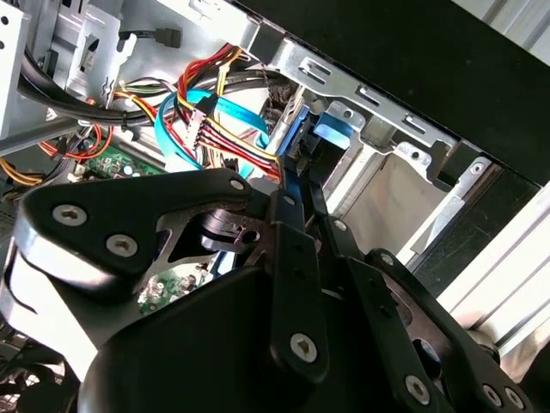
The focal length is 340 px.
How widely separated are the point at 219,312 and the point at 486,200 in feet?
0.406

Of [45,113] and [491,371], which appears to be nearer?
[491,371]

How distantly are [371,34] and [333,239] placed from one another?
7.3 cm

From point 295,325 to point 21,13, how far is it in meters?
0.159

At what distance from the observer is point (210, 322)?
0.070 meters

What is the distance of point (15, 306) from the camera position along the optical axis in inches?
2.99

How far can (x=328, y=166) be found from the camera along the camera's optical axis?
0.161 meters

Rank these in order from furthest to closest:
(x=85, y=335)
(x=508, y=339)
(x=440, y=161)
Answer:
1. (x=508, y=339)
2. (x=440, y=161)
3. (x=85, y=335)

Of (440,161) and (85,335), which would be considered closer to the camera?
(85,335)

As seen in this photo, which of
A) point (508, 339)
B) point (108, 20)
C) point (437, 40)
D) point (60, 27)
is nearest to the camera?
point (437, 40)

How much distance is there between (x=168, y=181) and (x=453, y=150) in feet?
0.372

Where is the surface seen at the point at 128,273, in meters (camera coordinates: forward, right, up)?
(0.067, -0.029, -0.013)

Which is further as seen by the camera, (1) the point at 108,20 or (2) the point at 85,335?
(1) the point at 108,20

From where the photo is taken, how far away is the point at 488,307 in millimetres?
372

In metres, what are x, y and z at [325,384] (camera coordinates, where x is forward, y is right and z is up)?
(0.068, 0.010, -0.036)

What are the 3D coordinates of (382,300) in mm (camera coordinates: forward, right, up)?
(89, 29, -25)

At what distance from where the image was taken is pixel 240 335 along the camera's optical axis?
7.0 centimetres

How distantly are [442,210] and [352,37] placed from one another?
3.27 inches

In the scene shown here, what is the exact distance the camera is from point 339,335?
8.1 centimetres

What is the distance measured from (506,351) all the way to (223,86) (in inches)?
17.07

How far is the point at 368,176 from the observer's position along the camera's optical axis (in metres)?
0.316

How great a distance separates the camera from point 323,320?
2.86 inches

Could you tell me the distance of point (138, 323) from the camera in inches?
2.53
